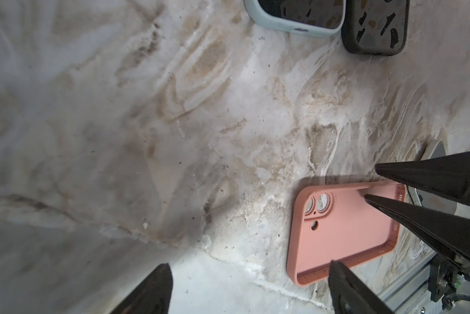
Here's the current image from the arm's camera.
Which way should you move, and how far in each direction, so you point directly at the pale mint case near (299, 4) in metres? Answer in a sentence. Move 0.031 meters right and 0.114 meters up to align with the pale mint case near (299, 4).
